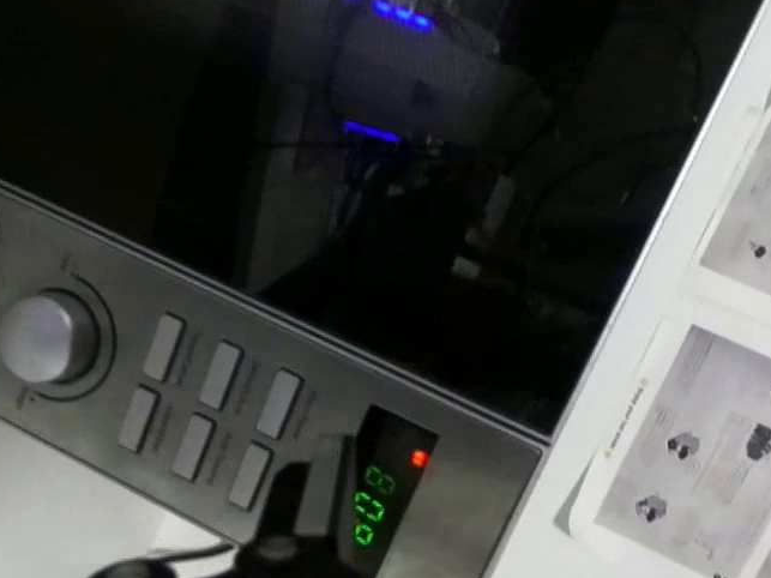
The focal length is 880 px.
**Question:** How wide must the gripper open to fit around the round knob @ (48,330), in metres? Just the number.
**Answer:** 0.033

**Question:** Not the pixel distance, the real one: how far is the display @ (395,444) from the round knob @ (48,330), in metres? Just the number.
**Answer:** 0.119

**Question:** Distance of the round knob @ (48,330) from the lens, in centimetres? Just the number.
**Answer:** 28.5

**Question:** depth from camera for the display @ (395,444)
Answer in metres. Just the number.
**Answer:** 0.268

